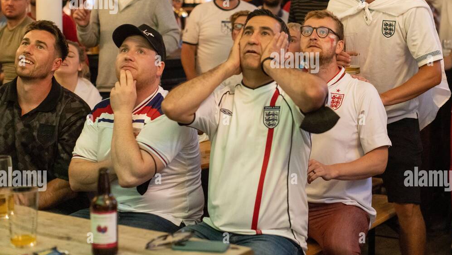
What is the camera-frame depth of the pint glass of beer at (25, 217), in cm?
210.4
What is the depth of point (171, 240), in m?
2.047
